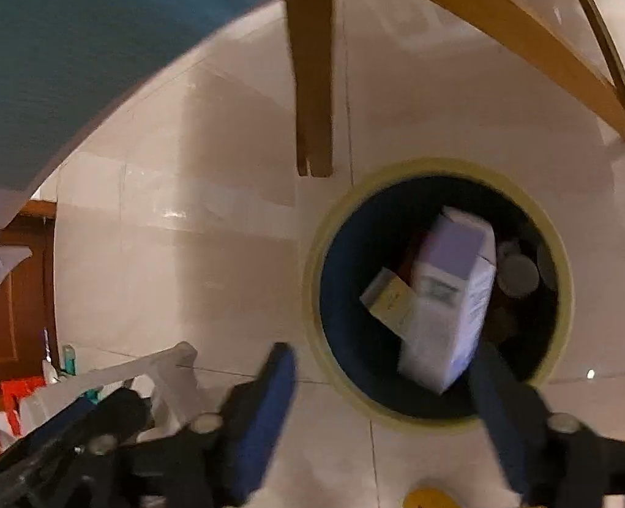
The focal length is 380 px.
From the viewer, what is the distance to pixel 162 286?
889 millimetres

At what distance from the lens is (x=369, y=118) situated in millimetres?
596

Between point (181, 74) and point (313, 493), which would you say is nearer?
point (313, 493)

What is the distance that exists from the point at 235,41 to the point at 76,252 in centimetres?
99.7

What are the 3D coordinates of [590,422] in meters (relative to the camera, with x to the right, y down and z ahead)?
(0.376, 0.242, 0.378)

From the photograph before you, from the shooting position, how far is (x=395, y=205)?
14.26 inches

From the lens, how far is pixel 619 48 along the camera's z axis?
36.4 cm

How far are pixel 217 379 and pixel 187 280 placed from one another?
231 mm

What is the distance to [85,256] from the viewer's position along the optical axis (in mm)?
1202

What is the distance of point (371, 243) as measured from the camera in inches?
15.63

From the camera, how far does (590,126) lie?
0.400m

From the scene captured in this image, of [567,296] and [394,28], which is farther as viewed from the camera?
[394,28]

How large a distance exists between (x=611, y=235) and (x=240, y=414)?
510mm

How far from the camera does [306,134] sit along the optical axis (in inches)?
16.90

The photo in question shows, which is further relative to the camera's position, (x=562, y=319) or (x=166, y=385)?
(x=166, y=385)

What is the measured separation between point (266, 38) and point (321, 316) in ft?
2.273

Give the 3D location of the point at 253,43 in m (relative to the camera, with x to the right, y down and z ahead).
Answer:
(-0.157, -0.487, 0.777)
